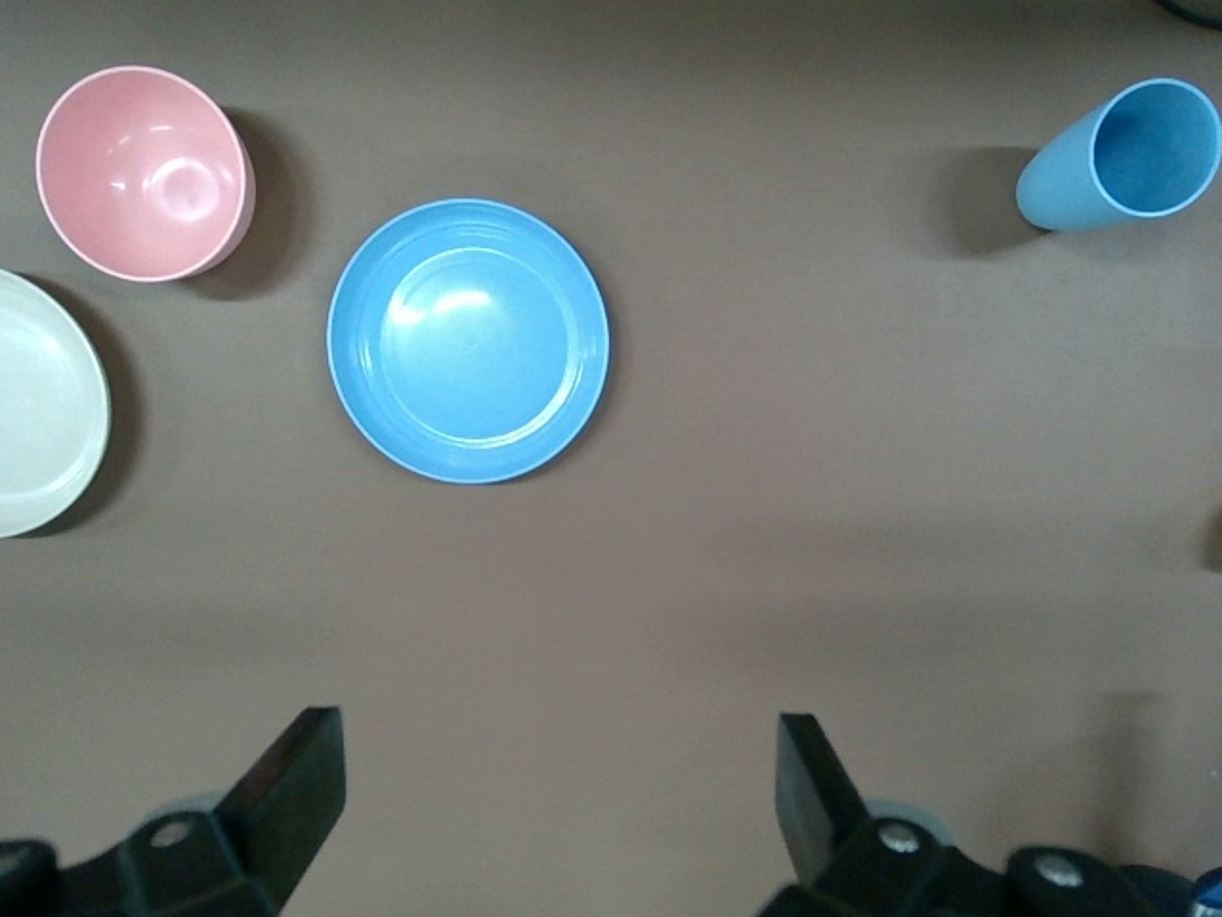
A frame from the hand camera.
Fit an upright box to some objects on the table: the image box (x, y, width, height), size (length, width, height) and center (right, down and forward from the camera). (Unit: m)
pink bowl: [36, 67, 218, 216], [0.137, 0.128, 0.055], [-0.308, -0.191, 0.507] m
blue plate: [328, 201, 281, 282], [0.196, 0.195, 0.016], [-0.102, -0.083, 0.538] m

